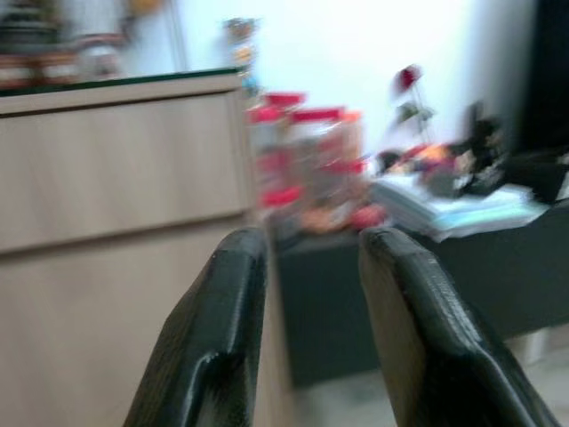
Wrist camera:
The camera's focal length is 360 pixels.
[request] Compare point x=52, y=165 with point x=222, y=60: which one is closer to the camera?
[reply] Point x=52, y=165.
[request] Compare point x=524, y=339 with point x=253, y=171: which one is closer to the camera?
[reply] Point x=253, y=171.
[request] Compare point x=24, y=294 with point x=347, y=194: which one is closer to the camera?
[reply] Point x=24, y=294.
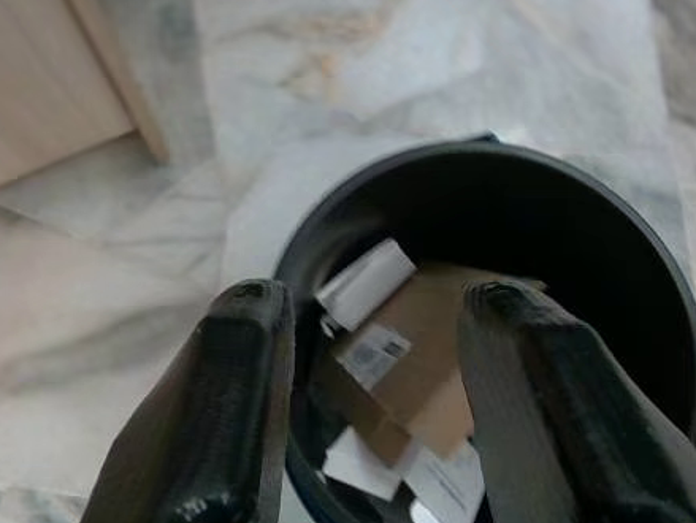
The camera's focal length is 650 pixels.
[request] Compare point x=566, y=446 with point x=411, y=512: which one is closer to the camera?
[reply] Point x=566, y=446.
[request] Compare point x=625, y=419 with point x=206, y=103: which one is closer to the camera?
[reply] Point x=625, y=419.
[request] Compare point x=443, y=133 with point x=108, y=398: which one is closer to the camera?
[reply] Point x=108, y=398.
